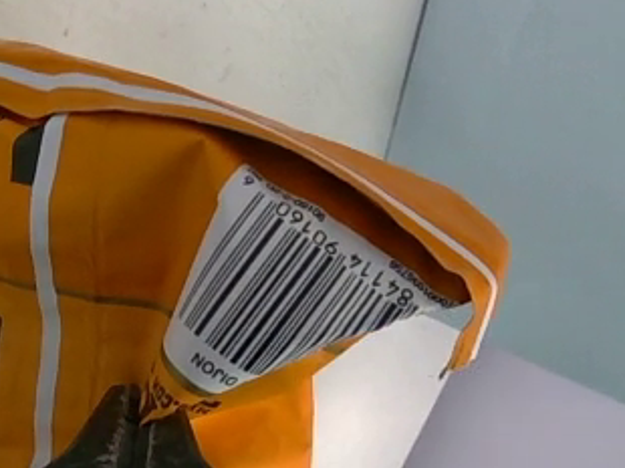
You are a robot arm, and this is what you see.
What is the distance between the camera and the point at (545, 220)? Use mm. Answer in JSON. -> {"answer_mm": 446}
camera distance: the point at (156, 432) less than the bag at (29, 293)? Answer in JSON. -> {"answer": true}
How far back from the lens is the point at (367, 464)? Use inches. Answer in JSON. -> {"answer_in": 29.2}
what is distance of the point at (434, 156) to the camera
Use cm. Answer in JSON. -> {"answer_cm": 47.0}
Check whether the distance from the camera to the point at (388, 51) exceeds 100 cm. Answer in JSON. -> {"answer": false}
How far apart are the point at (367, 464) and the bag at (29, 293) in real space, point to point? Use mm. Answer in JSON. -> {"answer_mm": 649}
